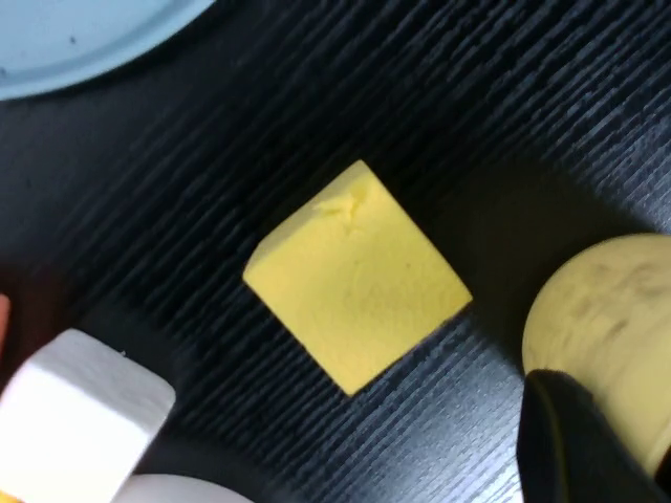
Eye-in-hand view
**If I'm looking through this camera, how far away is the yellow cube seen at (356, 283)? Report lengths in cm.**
11.9 centimeters

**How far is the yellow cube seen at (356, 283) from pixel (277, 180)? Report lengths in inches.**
2.1 inches

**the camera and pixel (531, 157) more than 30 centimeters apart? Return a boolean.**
false

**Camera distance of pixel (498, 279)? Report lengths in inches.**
6.6 inches

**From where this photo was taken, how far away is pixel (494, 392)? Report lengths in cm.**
17.7 centimeters

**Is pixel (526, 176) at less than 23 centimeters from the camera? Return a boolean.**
true

